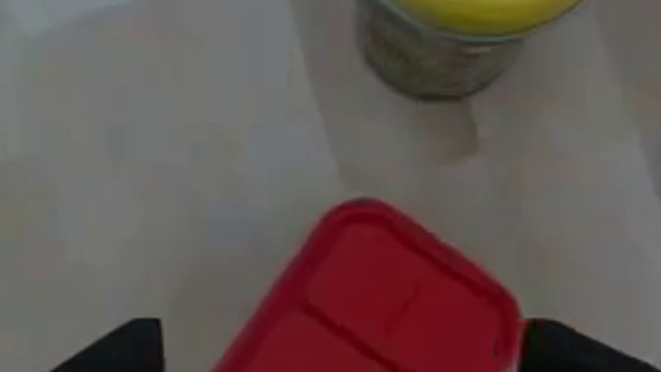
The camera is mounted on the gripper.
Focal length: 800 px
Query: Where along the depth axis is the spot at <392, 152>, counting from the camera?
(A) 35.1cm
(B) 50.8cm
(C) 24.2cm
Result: C
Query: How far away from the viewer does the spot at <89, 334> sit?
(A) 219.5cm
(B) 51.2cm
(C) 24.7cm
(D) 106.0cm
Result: C
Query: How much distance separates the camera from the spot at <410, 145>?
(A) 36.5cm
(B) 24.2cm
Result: B
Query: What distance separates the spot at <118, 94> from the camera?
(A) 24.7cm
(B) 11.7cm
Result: A
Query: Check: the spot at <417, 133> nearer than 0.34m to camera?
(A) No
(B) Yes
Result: B
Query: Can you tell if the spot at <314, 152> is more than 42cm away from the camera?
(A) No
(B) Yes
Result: A
